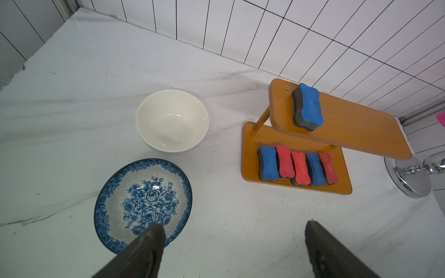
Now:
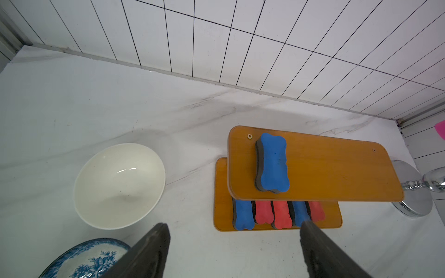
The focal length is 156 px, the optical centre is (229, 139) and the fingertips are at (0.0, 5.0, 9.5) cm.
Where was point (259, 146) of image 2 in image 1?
[296, 93]
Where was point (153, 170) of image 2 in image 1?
[197, 117]
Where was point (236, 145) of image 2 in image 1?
[276, 92]
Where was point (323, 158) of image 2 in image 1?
[345, 115]
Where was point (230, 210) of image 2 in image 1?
[256, 164]
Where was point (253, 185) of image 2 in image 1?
[291, 121]
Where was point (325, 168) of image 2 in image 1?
[347, 122]
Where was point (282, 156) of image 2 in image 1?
[317, 101]
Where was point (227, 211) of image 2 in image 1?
[254, 165]
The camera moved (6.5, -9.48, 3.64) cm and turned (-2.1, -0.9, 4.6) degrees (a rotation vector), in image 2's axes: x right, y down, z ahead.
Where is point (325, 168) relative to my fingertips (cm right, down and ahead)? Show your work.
Same point in image 1: (347, 122)
Lens distortion: small
Without the rotation = (347, 122) rotated by (2.1, 0.9, -4.6) degrees = (350, 106)
Disparity in y = 106 - 168 = -62 px
Pixels from centre = 106 - 139 = -33 px
Depth = (focal length · move down - pixels from centre · move ahead) / disparity = (156 · (-9.48) - (-33) · 3.64) / (-62) = (-1478.88 - (-120.12)) / (-62) = -1358.76 / (-62) = 21.9 cm
Right of the camera ≈ 13.3 cm
Down from the camera ≈ 3.7 cm
Offset = (right, down, depth) - fingertips = (13.3, 3.7, 21.9) - (0.0, 5.0, 9.5) = (13.3, -1.3, 12.4) cm
Between the fingers? no
